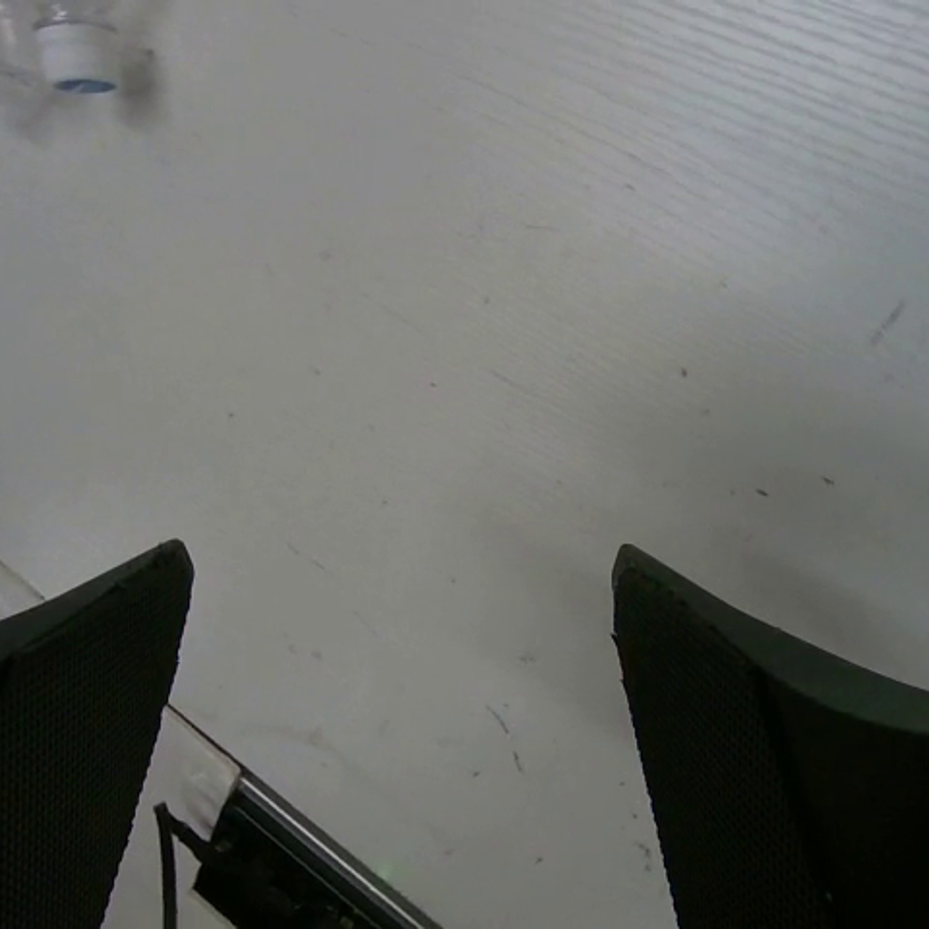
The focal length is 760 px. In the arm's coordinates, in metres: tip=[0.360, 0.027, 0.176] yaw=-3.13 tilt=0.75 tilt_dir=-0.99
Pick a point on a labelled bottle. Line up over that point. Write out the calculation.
Labelled bottle: at (76, 37)
Spot straight below the gripper: (609, 414)
Gap right in the picture ≈ -0.224 m
Gap up in the picture ≈ 0.148 m
Picture right, in the arm's axes = (cos(yaw), sin(yaw)) = (cos(-3.13), sin(-3.13)) = (-1.000, -0.012)
Picture up, in the arm's axes = (-sin(yaw), cos(yaw)) = (0.012, -1.000)
Move = gap right × picture right + gap up × picture up = -0.224 × (-1.000, -0.012) + 0.148 × (0.012, -1.000) = (0.226, -0.145) m
Target = tip + move = (0.360, 0.027) + (0.226, -0.145) = (0.586, -0.118) m
Distance to move = √(0.226² + (-0.145)²) = 0.269 m
Already lined up (within 0.02 m)? 0.269 ≥ 0.02, so no
